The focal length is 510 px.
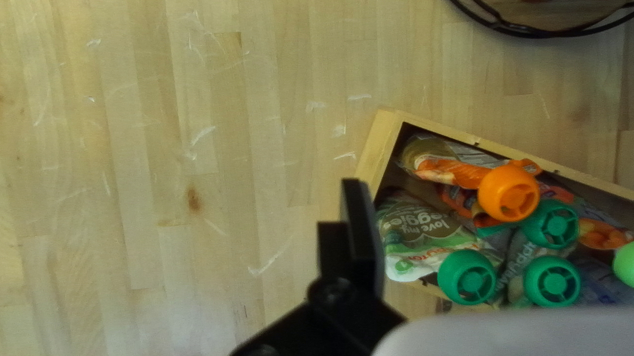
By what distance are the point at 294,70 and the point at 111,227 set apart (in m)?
0.202

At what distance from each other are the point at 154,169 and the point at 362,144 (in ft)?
0.584

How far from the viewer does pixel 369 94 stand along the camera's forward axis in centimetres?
44.0

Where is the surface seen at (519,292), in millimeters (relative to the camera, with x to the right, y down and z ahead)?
(136, 77, 346)

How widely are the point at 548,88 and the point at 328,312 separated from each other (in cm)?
42.4

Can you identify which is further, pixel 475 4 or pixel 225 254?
pixel 225 254

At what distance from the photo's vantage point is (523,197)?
291 mm

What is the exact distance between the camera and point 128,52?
40.2 centimetres

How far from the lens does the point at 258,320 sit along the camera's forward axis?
46.4cm

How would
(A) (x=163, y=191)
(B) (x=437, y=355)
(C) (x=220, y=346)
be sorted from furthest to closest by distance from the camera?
(C) (x=220, y=346) → (A) (x=163, y=191) → (B) (x=437, y=355)

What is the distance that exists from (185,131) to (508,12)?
0.935 ft

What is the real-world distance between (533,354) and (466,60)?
399mm

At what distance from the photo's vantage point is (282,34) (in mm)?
419

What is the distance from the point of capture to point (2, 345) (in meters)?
0.431

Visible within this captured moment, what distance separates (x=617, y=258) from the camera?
0.337 m

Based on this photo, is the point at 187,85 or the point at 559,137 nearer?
the point at 187,85

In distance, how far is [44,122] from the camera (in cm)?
40.2

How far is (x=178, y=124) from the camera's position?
41.9 cm

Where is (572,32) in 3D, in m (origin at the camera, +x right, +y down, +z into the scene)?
(0.206, -0.118, 0.423)

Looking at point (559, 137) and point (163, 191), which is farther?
point (559, 137)

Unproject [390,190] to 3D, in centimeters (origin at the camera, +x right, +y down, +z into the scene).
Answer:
(6.2, 1.0, 43.5)

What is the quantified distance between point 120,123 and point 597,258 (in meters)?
0.384

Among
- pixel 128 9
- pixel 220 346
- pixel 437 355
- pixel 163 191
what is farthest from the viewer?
pixel 220 346
